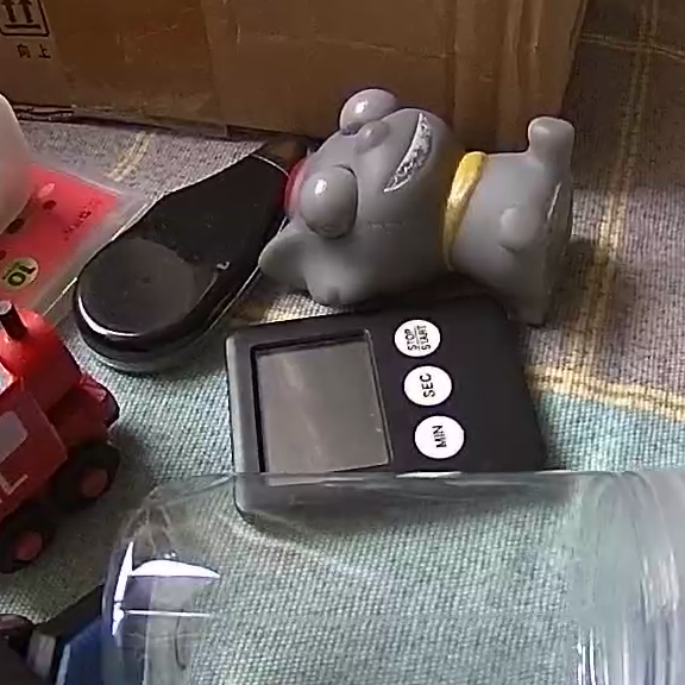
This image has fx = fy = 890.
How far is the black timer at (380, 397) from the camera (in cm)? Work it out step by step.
Actual size ≈ 6.8 cm
Opposite edges: (232, 417), (525, 379)
Size in pixels = √((525 − 232)² + (417 − 379)²) = 295 px
Distance = focal length × actual size ÷ size in pixels = 890 × 6.8 ÷ 295 = 20.5 cm
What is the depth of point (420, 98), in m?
0.233
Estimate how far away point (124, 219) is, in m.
0.236
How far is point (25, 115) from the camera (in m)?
0.270
